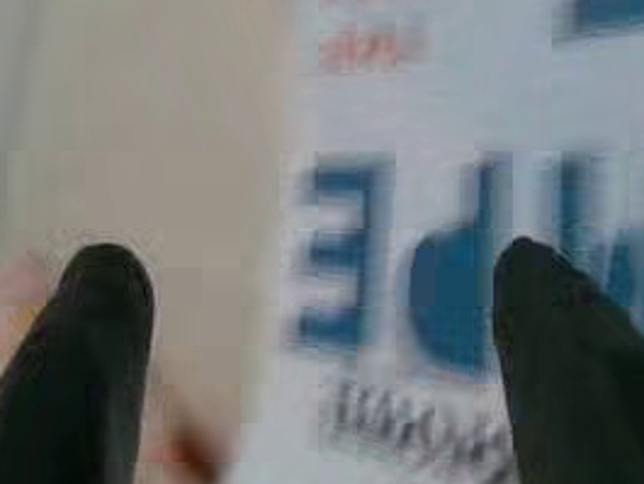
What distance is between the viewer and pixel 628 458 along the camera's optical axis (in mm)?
77

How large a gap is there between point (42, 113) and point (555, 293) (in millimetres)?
625

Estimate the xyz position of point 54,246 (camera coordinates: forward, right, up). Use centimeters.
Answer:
(58.0, -15.9, -0.2)

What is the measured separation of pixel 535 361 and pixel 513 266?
13mm

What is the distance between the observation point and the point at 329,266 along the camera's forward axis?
21.4 centimetres

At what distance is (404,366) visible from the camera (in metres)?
0.190

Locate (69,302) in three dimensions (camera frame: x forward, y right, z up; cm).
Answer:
(9.1, -2.3, -0.5)

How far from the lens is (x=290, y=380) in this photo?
22.7cm

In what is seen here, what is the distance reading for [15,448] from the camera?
0.072 meters

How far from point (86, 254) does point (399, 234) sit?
0.100 metres

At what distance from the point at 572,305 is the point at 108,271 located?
4.4 cm

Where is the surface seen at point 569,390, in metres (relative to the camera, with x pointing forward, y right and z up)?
(0.087, 0.021, -0.012)

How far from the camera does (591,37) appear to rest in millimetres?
156

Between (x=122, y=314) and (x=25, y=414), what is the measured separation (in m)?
0.018

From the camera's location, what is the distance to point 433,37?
188 millimetres

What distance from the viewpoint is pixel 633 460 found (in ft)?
0.252

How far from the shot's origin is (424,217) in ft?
0.618
